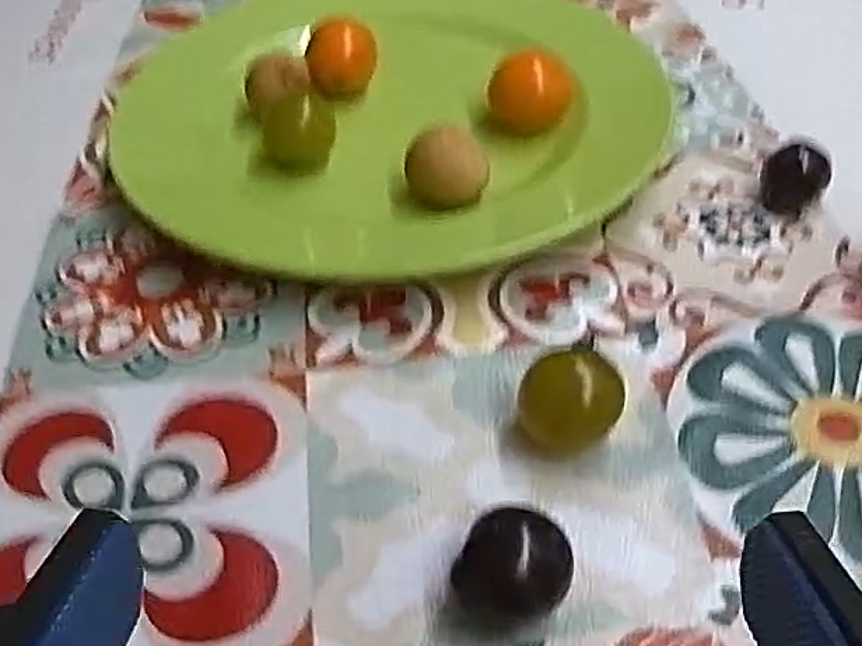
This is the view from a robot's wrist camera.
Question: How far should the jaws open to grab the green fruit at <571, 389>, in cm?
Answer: 2.8 cm

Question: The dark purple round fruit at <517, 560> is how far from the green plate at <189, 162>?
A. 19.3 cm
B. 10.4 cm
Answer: A

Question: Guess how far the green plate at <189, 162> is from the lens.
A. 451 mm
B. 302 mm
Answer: B

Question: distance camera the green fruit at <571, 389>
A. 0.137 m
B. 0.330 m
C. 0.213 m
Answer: C

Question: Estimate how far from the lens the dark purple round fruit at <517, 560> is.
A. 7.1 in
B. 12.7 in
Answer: A

